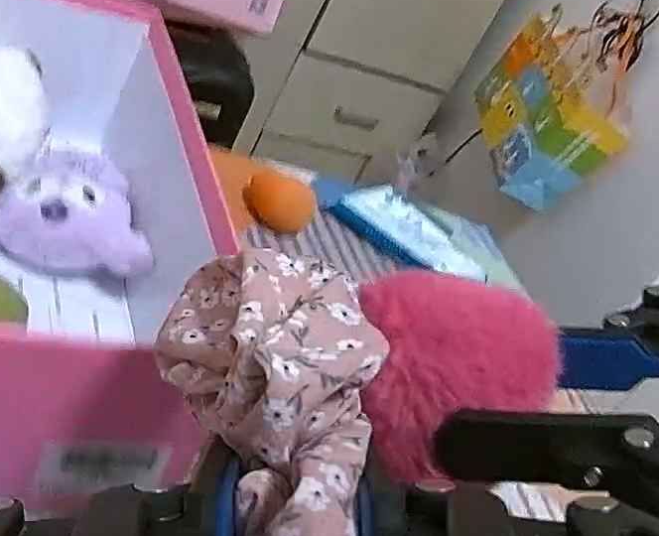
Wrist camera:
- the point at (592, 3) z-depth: 117cm
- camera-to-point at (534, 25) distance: 114cm
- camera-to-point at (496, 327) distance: 19cm
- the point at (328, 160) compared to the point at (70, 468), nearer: the point at (70, 468)
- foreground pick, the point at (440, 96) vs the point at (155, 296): the point at (155, 296)
